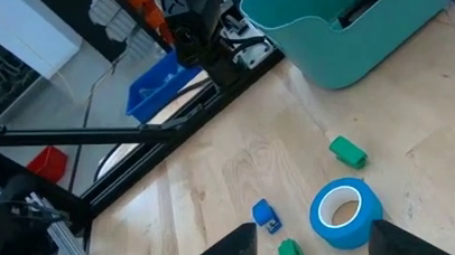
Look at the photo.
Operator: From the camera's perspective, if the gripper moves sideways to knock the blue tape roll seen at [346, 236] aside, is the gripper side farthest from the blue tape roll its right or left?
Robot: Left
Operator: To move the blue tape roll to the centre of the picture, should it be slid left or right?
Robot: Left
